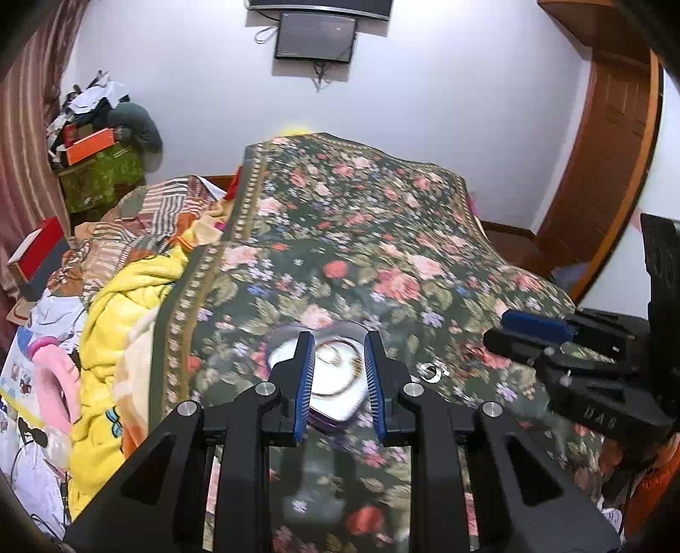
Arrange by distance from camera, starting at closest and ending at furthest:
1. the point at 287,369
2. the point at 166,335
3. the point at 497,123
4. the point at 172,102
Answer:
1. the point at 287,369
2. the point at 166,335
3. the point at 172,102
4. the point at 497,123

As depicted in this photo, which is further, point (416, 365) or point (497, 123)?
point (497, 123)

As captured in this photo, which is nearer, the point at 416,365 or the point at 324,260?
the point at 416,365

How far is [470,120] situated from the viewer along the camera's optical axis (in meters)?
1.318

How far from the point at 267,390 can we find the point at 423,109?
5.430 feet

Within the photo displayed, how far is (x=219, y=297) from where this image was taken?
0.270m

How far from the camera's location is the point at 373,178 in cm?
72.4

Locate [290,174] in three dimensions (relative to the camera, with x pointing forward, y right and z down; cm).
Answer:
(61.3, -12.7, -25.0)

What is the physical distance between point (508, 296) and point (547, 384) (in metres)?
0.303

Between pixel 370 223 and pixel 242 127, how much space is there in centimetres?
121.6

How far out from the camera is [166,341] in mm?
228

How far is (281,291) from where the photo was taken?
300mm

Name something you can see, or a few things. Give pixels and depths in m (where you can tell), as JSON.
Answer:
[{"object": "small silver ring", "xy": [431, 371]}, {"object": "dark green floral bedspread", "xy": [361, 238], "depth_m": 0.398}, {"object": "yellow blanket", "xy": [123, 306], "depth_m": 0.287}]

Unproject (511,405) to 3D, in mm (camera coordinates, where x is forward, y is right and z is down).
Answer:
(224, 195, 150)

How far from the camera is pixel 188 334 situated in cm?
23.1

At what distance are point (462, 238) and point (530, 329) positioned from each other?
606 millimetres

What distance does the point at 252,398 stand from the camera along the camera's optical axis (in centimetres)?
7.5

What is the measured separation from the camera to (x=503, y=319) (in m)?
0.161
